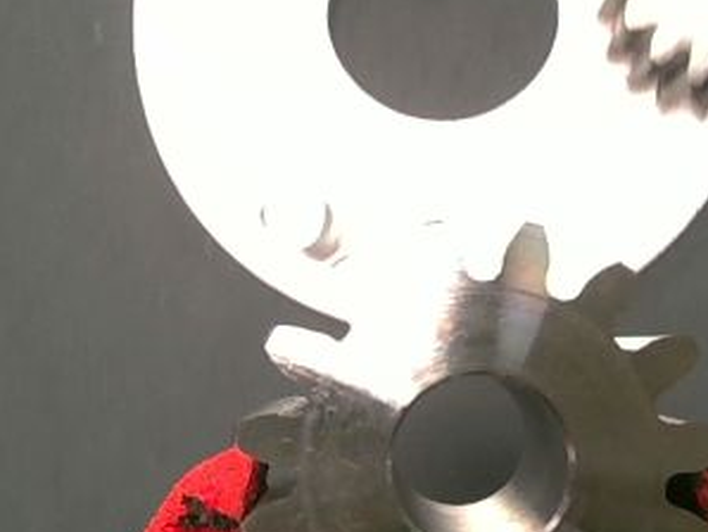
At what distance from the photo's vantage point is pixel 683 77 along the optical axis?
18.5cm

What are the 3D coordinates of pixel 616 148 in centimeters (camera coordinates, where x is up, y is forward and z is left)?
(2.6, 19.9, -5.8)

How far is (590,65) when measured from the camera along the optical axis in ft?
0.66

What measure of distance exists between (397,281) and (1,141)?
0.17m

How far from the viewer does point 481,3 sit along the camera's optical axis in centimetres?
20.7

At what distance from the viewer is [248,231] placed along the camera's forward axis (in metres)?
0.21

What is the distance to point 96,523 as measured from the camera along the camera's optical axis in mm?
217

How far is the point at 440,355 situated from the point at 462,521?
0.054ft

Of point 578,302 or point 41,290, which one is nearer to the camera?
point 578,302

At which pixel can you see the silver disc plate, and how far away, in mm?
[234, 32], 208 mm

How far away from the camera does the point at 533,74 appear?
206 mm

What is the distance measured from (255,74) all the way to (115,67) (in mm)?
35

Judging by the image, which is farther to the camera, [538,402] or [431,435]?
[431,435]

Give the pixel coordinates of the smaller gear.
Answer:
(485, 478)

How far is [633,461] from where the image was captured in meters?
0.08

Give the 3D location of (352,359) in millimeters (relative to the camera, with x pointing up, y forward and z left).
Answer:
(-8, 79, 0)

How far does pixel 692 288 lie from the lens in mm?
204

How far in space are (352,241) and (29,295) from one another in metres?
0.08
